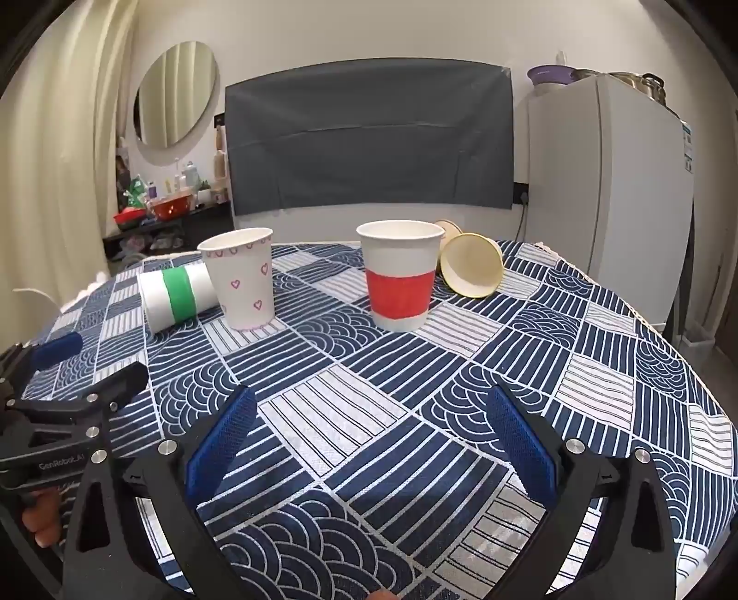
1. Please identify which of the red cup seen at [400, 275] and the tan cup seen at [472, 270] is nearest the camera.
the red cup
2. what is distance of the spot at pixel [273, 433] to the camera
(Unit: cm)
approx. 15.9 cm
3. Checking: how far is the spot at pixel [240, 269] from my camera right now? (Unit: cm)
approx. 23.2 cm
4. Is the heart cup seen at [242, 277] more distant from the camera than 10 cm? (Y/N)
Y
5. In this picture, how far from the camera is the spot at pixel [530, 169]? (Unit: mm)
approx. 887 mm
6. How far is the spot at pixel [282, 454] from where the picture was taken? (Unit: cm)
approx. 14.4 cm
